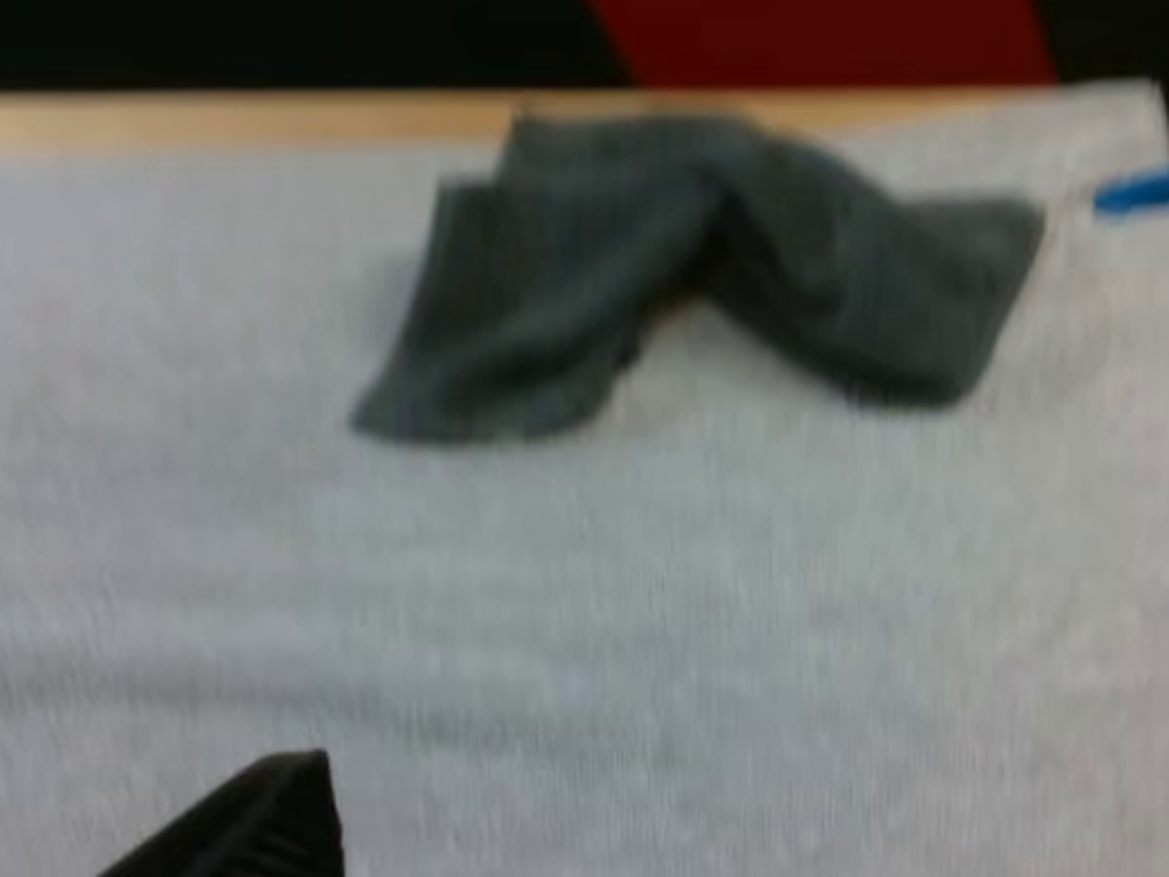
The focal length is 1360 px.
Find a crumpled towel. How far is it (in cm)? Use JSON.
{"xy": [682, 262], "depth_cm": 55.8}
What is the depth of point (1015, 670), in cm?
48.6
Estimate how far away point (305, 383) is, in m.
0.575
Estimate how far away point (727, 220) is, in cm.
55.0
